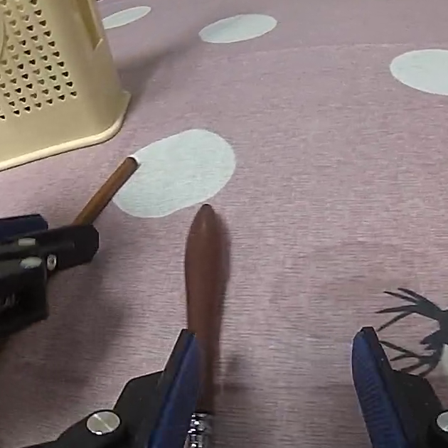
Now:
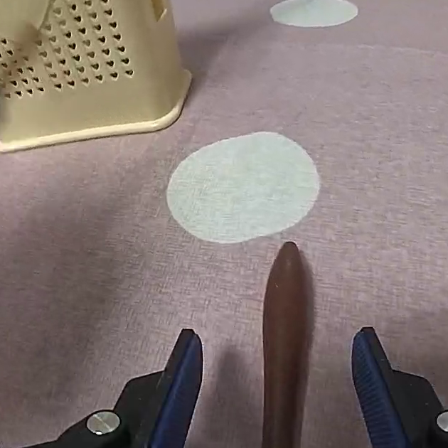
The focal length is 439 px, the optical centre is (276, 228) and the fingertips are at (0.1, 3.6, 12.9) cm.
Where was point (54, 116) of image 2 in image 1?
[15, 140]
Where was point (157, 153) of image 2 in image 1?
[102, 159]
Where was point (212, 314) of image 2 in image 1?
[148, 271]
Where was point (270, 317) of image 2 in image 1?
[188, 264]
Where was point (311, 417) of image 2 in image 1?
[228, 340]
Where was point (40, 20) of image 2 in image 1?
out of view
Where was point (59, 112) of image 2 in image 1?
[18, 136]
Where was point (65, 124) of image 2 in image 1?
[24, 146]
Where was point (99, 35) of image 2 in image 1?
[46, 64]
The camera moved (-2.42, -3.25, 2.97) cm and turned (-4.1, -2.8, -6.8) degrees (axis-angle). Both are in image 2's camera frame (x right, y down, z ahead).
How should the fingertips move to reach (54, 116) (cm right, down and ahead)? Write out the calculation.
Match in image 1: (15, 140)
Lens distortion: too large to triangulate
Estimated depth ≈ 23.0 cm
Right of the camera ≈ -13.2 cm
Down from the camera ≈ -6.6 cm
From the fingertips = (right, down, depth) − fingertips = (-13.2, -6.6, 23.0) − (0.1, 3.6, 12.9) = (-13.3, -10.2, 10.1) cm
Would the fingertips close on that exact spot? no
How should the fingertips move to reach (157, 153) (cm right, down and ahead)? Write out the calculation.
Match in image 1: (102, 159)
Lens distortion: too large to triangulate
Estimated depth ≈ 22.1 cm
Right of the camera ≈ -6.2 cm
Down from the camera ≈ -3.9 cm
From the fingertips = (right, down, depth) − fingertips = (-6.2, -3.9, 22.1) − (0.1, 3.6, 12.9) = (-6.3, -7.5, 9.2) cm
Would the fingertips close on that exact spot? no
